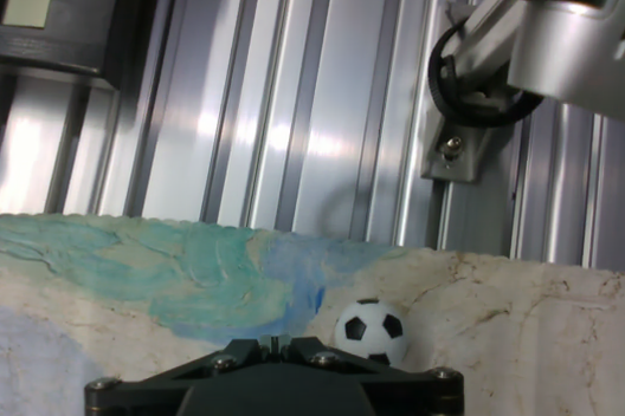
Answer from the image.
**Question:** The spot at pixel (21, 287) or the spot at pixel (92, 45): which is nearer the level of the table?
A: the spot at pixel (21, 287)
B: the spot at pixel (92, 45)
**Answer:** A: the spot at pixel (21, 287)

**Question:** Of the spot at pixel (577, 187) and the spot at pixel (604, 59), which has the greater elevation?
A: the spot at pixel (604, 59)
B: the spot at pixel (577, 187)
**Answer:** A: the spot at pixel (604, 59)

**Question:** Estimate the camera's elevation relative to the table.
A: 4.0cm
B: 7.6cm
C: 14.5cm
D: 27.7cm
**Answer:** D: 27.7cm

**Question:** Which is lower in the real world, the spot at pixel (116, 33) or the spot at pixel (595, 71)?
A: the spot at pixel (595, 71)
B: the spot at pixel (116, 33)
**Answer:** B: the spot at pixel (116, 33)

